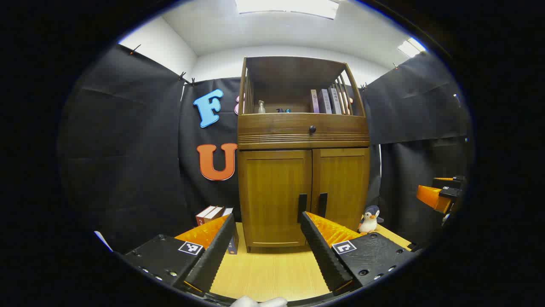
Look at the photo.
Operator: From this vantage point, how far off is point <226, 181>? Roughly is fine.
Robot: 94 cm.
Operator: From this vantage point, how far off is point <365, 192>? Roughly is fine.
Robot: 47 cm.
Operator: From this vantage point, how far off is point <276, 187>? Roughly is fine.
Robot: 48 cm.
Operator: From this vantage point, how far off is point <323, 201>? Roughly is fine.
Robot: 47 cm.
